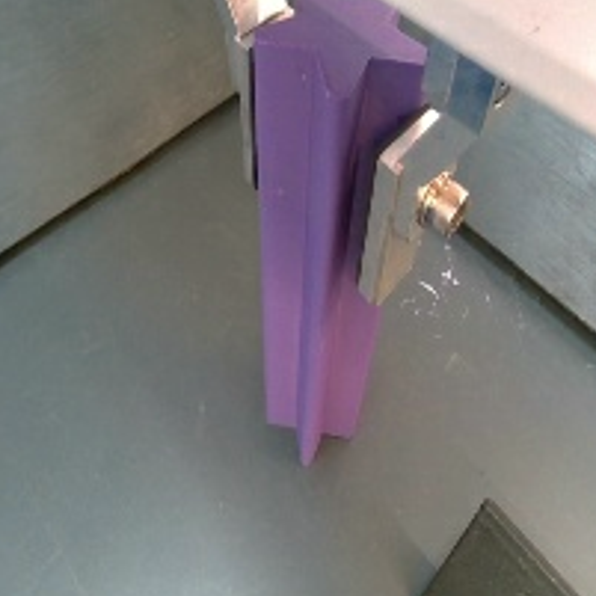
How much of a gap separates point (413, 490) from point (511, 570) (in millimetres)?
52

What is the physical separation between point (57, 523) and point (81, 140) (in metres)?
0.169

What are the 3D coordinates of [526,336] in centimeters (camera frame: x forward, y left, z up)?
(25.9, -12.8, -1.6)

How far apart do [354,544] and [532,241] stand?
0.164 metres

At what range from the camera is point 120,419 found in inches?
8.84

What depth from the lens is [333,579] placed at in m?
0.196

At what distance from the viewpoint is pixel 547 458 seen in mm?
226

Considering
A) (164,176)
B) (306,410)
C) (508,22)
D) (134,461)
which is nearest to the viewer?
(508,22)

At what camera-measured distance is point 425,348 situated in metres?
0.252

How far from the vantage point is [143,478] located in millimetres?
212

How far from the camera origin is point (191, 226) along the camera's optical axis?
0.937 feet

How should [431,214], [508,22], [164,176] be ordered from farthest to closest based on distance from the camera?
[164,176]
[431,214]
[508,22]

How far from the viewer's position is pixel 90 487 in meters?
0.208

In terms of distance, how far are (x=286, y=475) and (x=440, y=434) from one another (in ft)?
0.256

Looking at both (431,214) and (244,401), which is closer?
(431,214)

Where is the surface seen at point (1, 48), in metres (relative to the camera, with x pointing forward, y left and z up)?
(0.255, 0.164, 0.103)

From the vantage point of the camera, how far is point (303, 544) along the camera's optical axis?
20.2 cm

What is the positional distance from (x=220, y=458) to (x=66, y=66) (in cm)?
19.6

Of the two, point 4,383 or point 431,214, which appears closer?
point 431,214

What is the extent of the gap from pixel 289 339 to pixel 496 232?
156mm

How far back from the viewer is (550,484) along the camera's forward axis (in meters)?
0.220

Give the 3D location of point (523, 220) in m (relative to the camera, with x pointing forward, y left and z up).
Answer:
(0.268, -0.130, 0.033)
